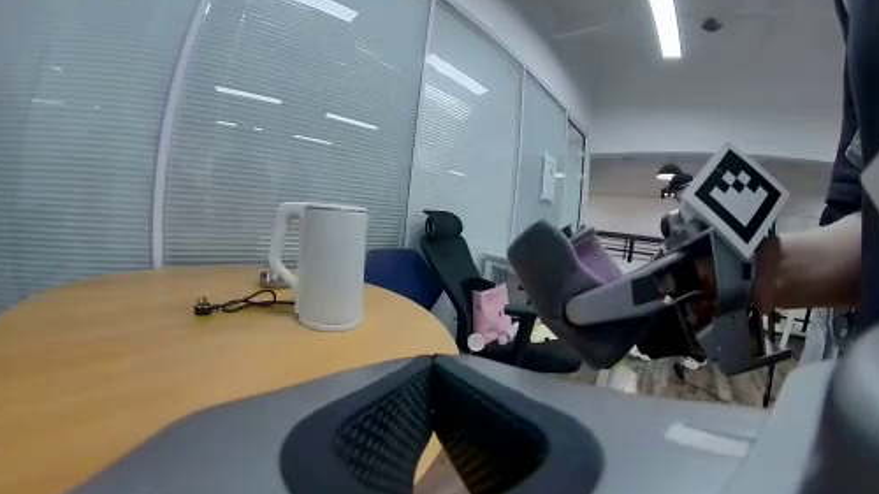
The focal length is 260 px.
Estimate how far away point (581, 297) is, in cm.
18.8
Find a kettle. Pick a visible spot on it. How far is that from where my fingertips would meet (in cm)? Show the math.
Where the fingertips would meet: at (455, 352), depth: about 11.0 cm
Kettle: at (329, 268), depth: about 50.7 cm
Forward = object depth - fingertip depth = 50.7 - 11.0 = 39.7 cm
Right of the fingertips: about -22.3 cm
Down from the fingertips: about 2.3 cm
Straight-line distance = sqrt(forward^2 + right^2 + down^2) = sqrt(39.7^2 + (-22.3)^2 + 2.3^2) = 45.6 cm
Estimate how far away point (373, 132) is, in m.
1.211
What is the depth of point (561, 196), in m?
3.019
